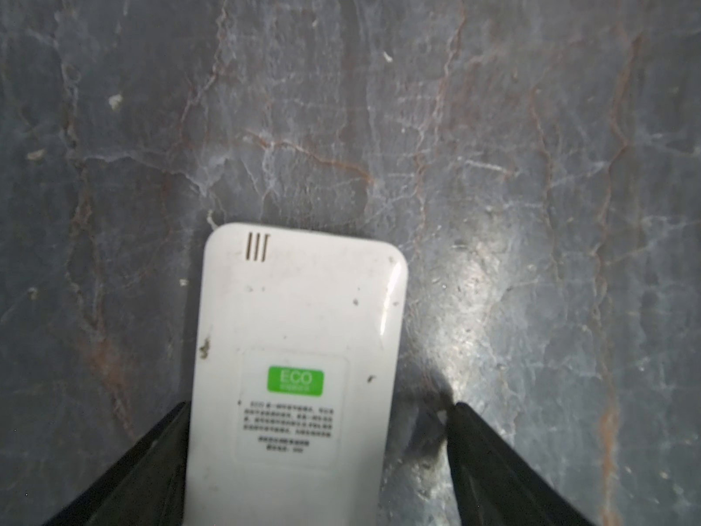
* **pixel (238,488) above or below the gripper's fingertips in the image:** below
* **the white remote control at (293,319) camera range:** 8 centimetres
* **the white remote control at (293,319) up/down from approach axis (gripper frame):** 4 centimetres up
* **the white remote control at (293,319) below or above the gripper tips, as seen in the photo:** above
